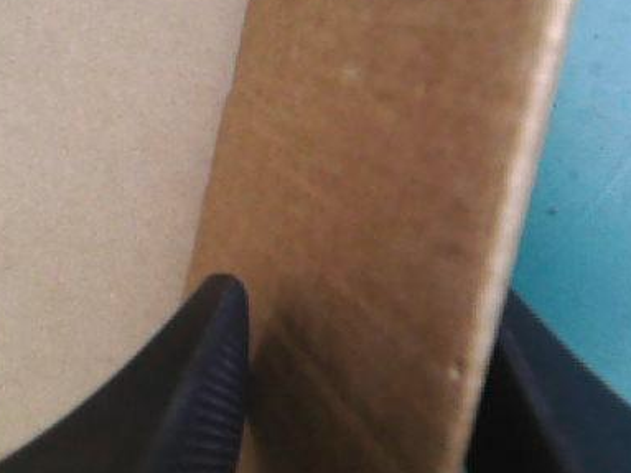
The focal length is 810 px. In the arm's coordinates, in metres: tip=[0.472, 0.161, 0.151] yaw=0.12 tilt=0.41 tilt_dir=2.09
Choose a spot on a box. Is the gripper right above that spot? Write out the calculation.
Box: at (63, 135)
Going straight down, the gripper lands at: (354, 336)
Error right in the picture ≈ -0.081 m
Error up in the picture ≈ 0.028 m
Picture right, in the arm's axes = (cos(yaw), sin(yaw)) = (cos(0.12), sin(0.12)) = (0.993, 0.120)
Picture up, in the arm's axes = (-sin(yaw), cos(yaw)) = (-0.120, 0.993)
Move = error right × picture right + error up × picture up = -0.081 × (0.993, 0.120) + 0.028 × (-0.120, 0.993) = (-0.084, 0.018) m
Goal = tip + move = (0.472, 0.161) + (-0.084, 0.018) = (0.388, 0.179) m
Length of the move = √((-0.084)² + 0.018²) = 0.086 m
Lined up (within 0.02 m)? 0.086 ≥ 0.02, so no
